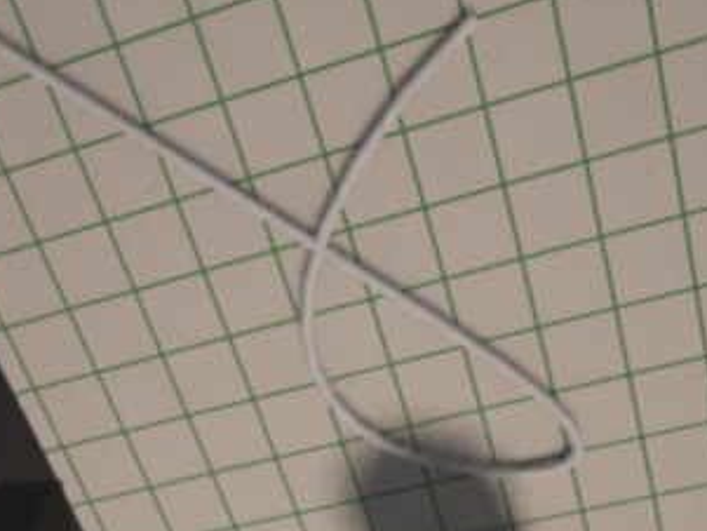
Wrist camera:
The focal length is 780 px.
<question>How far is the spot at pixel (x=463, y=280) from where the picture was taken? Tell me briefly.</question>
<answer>25.8 cm from the camera.</answer>
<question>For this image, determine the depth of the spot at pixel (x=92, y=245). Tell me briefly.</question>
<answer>About 25.6 cm.</answer>
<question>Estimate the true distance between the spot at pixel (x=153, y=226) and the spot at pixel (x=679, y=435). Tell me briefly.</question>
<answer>19.3 cm or so.</answer>
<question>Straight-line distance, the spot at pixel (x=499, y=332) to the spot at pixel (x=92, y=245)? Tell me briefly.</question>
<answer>About 13.9 cm apart.</answer>
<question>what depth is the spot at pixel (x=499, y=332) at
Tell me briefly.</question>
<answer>Depth: 26.4 cm.</answer>
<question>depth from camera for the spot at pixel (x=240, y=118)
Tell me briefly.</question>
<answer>That's 24.1 cm.</answer>
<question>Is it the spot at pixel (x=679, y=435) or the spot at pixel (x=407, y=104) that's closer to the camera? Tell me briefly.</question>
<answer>The spot at pixel (x=407, y=104), it seems.</answer>
